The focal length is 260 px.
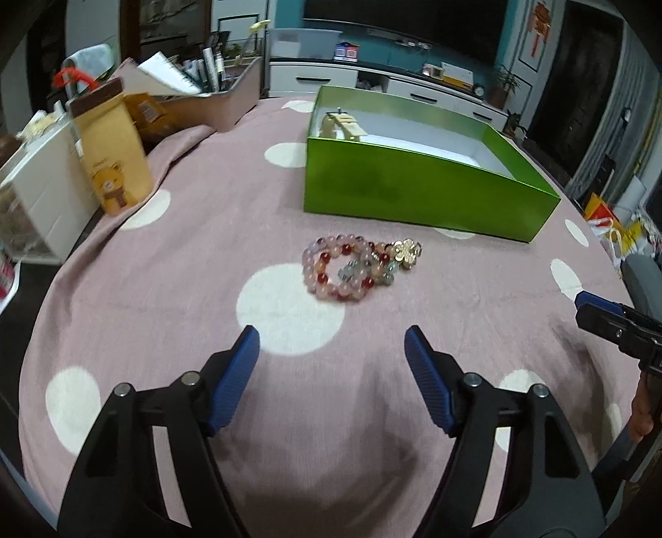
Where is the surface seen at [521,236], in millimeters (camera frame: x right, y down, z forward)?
(222, -30, 234)

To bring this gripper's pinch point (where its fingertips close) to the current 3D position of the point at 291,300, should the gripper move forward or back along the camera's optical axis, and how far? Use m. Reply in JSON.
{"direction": "forward", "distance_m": 0.037}

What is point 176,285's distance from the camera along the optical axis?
0.161 m

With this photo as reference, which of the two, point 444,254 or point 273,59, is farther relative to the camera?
point 273,59

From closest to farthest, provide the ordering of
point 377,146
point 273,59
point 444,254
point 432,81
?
point 377,146 → point 444,254 → point 273,59 → point 432,81

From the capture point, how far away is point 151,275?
0.163m

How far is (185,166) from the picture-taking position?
0.257 metres

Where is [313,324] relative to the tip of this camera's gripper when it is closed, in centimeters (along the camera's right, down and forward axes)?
(-1.1, 0.5, 2.8)

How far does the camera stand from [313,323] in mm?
159

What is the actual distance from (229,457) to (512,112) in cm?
301.9

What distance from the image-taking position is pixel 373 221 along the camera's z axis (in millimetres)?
227

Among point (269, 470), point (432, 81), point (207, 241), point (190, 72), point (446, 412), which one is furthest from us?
point (432, 81)

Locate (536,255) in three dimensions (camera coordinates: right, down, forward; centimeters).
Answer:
(24.7, -0.8, 23.3)

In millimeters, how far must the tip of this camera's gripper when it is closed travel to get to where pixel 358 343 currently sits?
33

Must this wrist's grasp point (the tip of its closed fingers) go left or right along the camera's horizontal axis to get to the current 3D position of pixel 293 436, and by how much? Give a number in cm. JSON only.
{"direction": "left", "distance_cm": 2.0}

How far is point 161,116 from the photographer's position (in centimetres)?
25.0

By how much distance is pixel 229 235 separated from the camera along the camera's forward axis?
0.648 feet

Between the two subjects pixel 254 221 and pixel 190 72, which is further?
pixel 190 72

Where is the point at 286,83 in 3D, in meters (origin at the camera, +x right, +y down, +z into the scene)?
(-0.307, -1.226, 1.417)

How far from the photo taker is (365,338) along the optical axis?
0.156 meters

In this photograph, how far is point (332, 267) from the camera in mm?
190

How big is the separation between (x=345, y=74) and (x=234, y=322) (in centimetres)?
183.1

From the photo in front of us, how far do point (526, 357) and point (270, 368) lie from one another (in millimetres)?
197

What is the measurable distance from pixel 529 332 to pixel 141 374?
300 millimetres

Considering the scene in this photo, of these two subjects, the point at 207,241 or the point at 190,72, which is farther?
the point at 190,72

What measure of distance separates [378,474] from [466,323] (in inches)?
4.87

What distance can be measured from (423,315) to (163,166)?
12.39 inches
